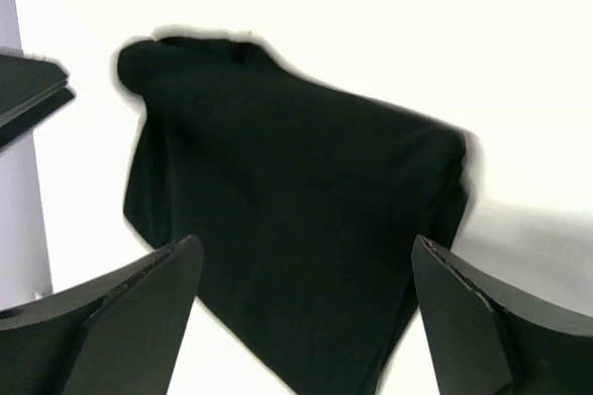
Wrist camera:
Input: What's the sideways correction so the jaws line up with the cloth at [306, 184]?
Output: left 0.005 metres
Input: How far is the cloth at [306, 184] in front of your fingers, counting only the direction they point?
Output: 0.089 metres
